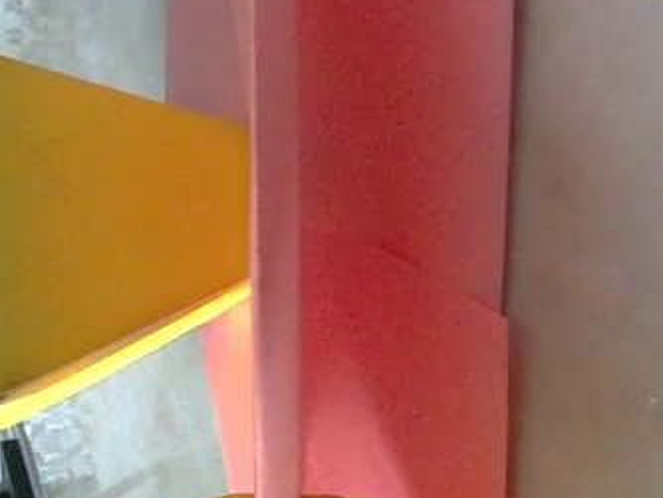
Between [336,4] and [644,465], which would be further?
[336,4]

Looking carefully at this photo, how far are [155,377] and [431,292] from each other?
128mm

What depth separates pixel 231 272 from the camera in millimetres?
86

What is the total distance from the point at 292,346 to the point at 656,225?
44 millimetres

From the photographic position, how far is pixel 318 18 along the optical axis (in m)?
0.09

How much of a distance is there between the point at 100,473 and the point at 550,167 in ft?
0.77

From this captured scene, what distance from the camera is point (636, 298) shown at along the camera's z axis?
0.07m

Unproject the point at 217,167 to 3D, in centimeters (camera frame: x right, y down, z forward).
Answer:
(-1.3, -0.9, 8.7)

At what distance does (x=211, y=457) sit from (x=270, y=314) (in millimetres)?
82

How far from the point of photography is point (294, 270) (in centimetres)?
9.4

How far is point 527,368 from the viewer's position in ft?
0.26

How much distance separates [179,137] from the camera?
0.08 metres

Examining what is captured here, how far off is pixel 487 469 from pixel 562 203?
28 mm

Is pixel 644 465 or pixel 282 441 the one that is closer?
pixel 644 465

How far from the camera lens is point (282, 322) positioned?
3.64 inches

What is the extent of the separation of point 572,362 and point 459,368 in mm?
12

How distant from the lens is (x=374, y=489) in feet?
0.29

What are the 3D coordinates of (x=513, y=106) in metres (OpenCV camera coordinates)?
(0.018, -0.014, 0.077)

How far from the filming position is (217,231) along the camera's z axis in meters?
0.09

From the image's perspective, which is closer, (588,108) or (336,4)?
(588,108)

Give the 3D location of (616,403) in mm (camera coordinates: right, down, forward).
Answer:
(25, 14, 70)
